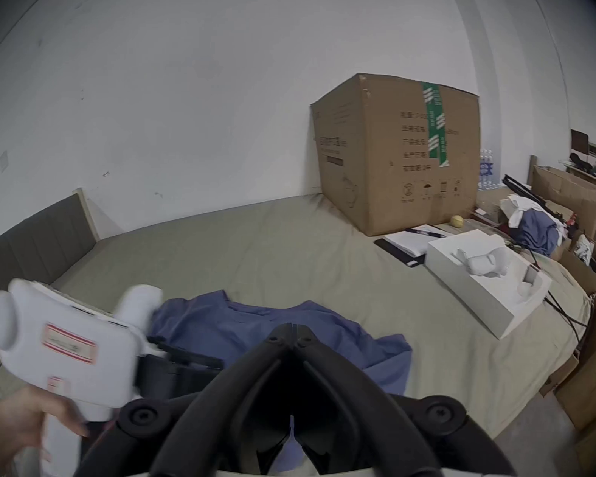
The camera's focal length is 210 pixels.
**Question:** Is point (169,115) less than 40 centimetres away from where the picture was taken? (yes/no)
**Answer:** no

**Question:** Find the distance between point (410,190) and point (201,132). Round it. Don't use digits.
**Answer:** one hundred centimetres

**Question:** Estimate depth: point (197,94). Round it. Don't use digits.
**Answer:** eighty-six centimetres

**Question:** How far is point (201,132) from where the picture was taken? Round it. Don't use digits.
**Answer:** ninety-five centimetres

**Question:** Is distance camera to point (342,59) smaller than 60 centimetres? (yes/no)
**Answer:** no

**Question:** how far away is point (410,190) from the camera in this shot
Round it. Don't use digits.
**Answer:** sixty-two centimetres

